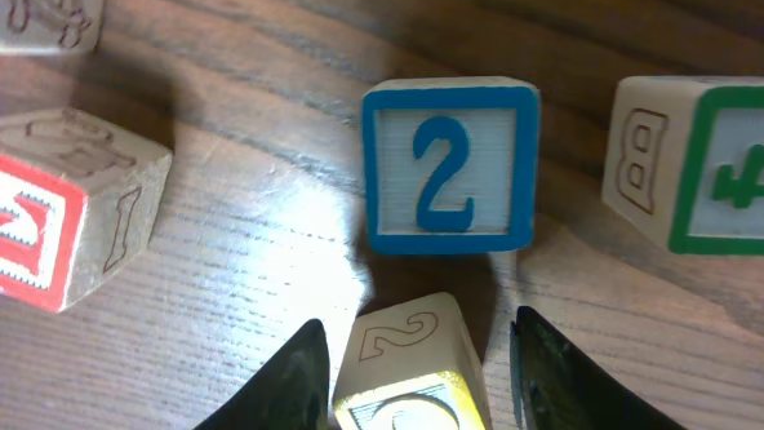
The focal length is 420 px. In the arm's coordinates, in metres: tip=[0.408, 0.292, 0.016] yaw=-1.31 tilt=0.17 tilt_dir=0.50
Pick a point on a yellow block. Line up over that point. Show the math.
Yellow block: at (412, 360)
Where the gripper would land: (408, 349)
Error right in the picture ≈ 0.001 m
Error up in the picture ≈ 0.003 m
Picture right, in the arm's axes = (cos(yaw), sin(yaw)) = (cos(-1.31), sin(-1.31)) = (0.258, -0.966)
Picture up, in the arm's axes = (-sin(yaw), cos(yaw)) = (0.966, 0.258)
Move = error right * picture right + error up * picture up = 0.001 * (0.258, -0.966) + 0.003 * (0.966, 0.258) = (0.003, 0.000) m
New position = tip + move = (0.408, 0.292) + (0.003, 0.000) = (0.411, 0.292) m
Distance to move = sqrt(0.003^2 + 0.000^2) = 0.003 m
Lined up before the move (within 0.02 m)? 0.003 < 0.02, so yes
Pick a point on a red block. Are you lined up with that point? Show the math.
Red block: at (58, 229)
Where the gripper would land: (408, 349)
Error right in the picture ≈ -0.066 m
Error up in the picture ≈ 0.031 m
Picture right, in the arm's axes = (cos(yaw), sin(yaw)) = (cos(-1.31), sin(-1.31)) = (0.258, -0.966)
Picture up, in the arm's axes = (-sin(yaw), cos(yaw)) = (0.966, 0.258)
Move = error right * picture right + error up * picture up = -0.066 * (0.258, -0.966) + 0.031 * (0.966, 0.258) = (0.013, 0.072) m
New position = tip + move = (0.408, 0.292) + (0.013, 0.072) = (0.421, 0.364) m
Distance to move = sqrt(0.013^2 + 0.072^2) = 0.073 m
Lined up (within 0.02 m)? 0.073 >= 0.02, so no
